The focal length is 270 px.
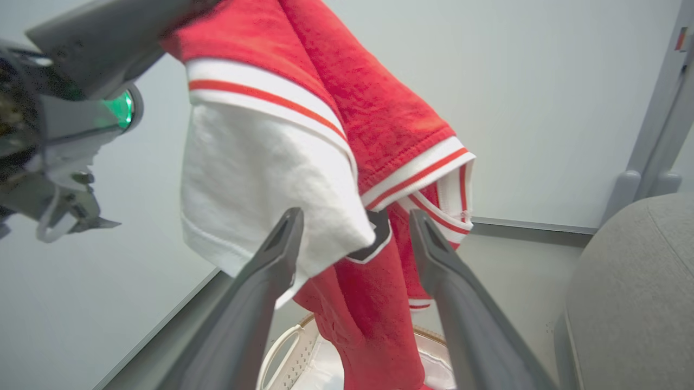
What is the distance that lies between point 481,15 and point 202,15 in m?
0.560

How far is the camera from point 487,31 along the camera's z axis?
0.497 metres

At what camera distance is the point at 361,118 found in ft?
0.410

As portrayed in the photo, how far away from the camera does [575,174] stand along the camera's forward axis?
56.5 cm

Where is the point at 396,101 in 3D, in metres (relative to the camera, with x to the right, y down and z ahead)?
(0.023, -0.043, 0.122)

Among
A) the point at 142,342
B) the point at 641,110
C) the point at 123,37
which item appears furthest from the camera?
the point at 142,342

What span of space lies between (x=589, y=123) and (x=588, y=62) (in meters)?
0.118

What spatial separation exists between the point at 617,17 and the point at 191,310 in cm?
111.6

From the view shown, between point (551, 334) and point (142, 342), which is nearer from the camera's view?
point (551, 334)

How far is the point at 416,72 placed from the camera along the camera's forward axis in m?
0.585

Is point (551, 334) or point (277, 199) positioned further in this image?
point (551, 334)

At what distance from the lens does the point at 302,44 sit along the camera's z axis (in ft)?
0.388

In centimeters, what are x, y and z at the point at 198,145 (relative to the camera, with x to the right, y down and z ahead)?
(-6.2, -2.1, 11.1)

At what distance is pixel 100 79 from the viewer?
9.5 centimetres

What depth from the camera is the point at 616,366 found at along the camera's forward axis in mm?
268

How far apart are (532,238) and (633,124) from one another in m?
0.351

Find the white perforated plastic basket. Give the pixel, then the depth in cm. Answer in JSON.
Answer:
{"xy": [287, 358], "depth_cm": 43.7}

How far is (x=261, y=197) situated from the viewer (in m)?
0.118
